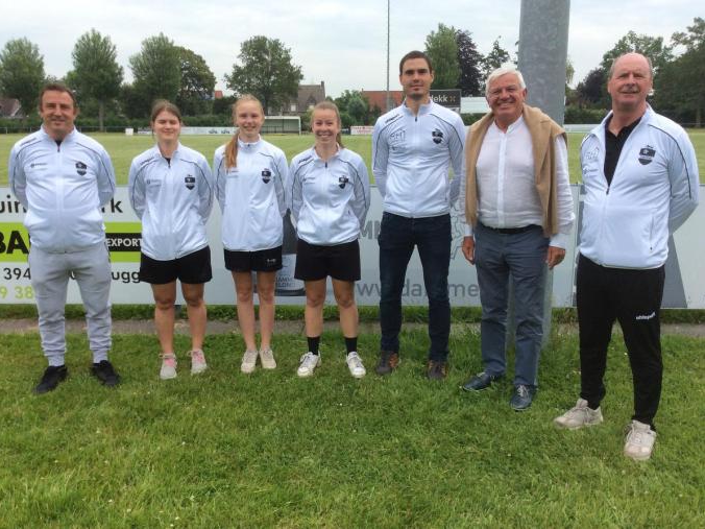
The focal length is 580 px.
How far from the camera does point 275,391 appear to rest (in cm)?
403

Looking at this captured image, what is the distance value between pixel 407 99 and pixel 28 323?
172 inches

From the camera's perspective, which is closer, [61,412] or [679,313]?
[61,412]

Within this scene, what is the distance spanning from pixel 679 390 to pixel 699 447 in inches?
31.1

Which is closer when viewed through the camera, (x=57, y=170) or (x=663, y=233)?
(x=663, y=233)

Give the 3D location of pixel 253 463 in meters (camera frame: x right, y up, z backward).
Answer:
(-0.54, -1.08, -3.16)

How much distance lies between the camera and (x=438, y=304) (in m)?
4.16

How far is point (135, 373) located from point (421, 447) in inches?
92.3

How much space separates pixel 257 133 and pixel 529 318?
227cm

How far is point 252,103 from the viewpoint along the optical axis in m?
4.16

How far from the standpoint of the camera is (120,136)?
172 ft

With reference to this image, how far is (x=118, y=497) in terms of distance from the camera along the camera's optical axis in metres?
2.85

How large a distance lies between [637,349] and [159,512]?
2610mm

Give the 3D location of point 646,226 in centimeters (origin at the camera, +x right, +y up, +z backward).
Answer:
(150, 19, -298)

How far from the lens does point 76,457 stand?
3205mm

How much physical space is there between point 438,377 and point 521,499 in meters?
1.41

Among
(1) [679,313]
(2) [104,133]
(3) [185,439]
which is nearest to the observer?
(3) [185,439]

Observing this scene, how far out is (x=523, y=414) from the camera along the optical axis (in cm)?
365

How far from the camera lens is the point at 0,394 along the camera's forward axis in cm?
402

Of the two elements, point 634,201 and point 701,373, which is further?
point 701,373

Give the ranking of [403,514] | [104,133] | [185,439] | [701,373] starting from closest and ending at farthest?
[403,514] → [185,439] → [701,373] → [104,133]

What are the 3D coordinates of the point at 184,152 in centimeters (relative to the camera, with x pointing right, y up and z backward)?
(-120, 80, -415)

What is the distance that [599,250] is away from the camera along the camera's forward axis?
3.11m
